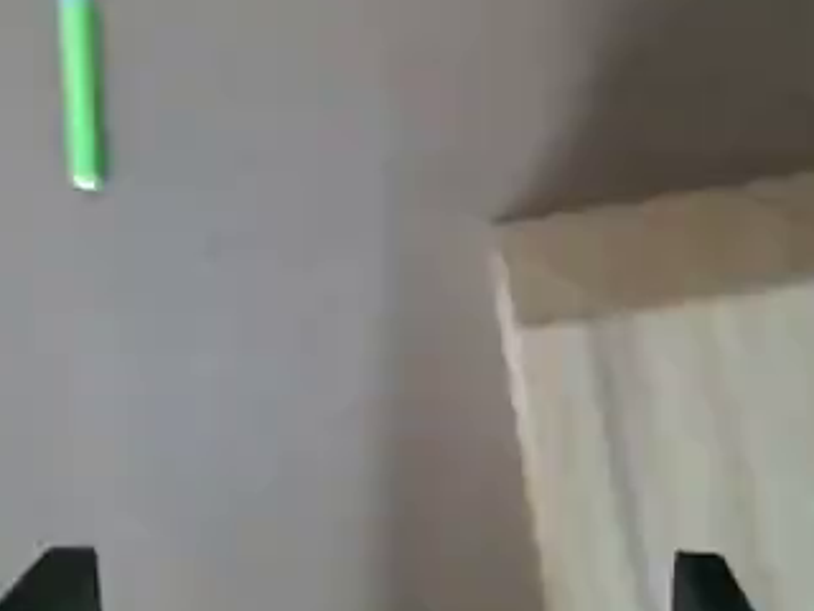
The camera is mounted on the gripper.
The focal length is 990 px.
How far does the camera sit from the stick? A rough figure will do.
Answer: About 21 inches
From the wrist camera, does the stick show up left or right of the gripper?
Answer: Left
